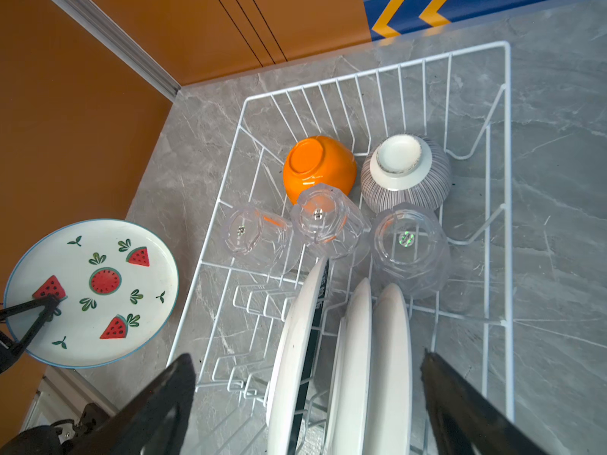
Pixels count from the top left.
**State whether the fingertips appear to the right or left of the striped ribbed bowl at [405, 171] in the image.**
left

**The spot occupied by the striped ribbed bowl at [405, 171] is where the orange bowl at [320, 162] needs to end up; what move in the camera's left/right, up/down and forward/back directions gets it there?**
right by 92mm, then down by 23mm, then back by 61mm

